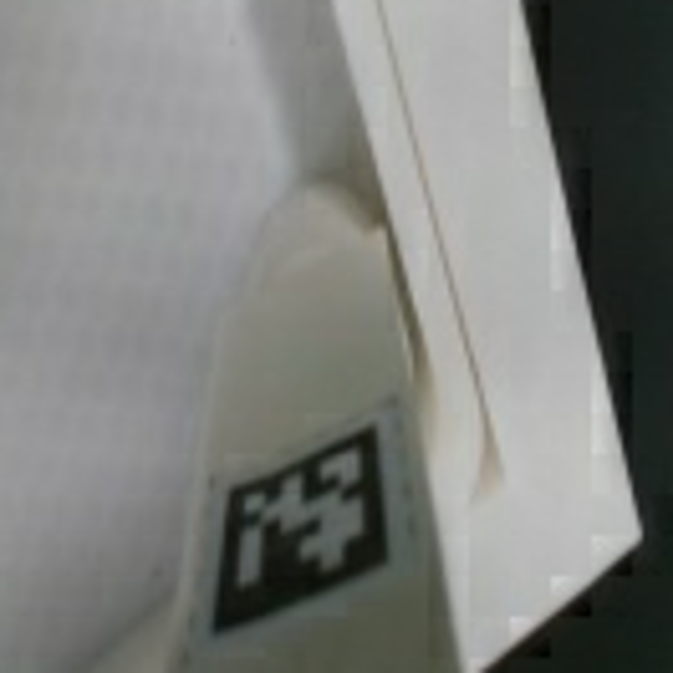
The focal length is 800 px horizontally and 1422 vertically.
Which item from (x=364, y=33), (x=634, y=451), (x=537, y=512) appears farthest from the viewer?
(x=634, y=451)

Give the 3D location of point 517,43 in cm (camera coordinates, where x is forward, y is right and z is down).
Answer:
(14.3, 3.1, -2.8)

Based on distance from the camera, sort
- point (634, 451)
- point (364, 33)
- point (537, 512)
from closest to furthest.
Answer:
point (364, 33) → point (537, 512) → point (634, 451)

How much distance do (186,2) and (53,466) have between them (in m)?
0.067

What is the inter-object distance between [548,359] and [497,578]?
27mm

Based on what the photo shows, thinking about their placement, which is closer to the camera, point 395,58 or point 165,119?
point 395,58

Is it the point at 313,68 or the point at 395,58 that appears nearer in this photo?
the point at 395,58

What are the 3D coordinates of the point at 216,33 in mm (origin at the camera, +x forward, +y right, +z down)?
(165, -25, -35)

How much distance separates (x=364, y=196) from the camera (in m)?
0.172

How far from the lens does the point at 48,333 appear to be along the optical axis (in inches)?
6.86

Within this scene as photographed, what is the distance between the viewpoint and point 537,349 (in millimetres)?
155

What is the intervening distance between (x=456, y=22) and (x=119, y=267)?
0.254ft

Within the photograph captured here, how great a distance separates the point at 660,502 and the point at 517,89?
8.0 cm

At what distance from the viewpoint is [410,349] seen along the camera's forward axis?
0.157 m

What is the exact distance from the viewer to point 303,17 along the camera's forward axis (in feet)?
0.543

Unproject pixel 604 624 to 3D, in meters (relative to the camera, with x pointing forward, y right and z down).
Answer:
(0.199, 0.064, 0.039)

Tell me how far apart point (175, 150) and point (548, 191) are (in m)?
0.075

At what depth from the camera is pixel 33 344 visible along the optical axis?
0.174 meters

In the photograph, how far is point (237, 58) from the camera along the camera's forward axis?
0.545 feet

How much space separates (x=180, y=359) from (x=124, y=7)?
0.143ft

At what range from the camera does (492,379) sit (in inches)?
6.10

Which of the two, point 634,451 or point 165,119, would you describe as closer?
point 165,119

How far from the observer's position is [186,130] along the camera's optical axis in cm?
16.8
